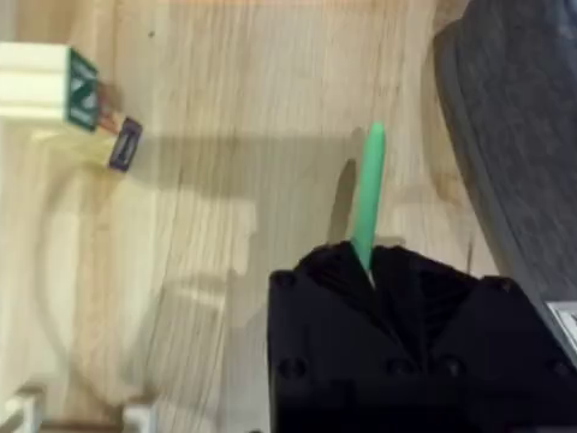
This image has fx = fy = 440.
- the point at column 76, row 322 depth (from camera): 25.2 centimeters
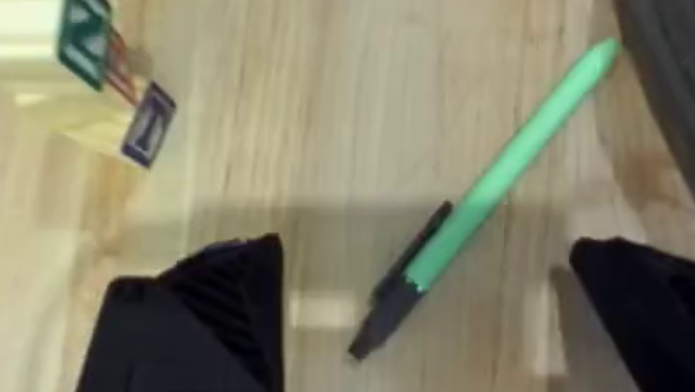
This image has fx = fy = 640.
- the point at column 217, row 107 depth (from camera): 25.1 centimeters
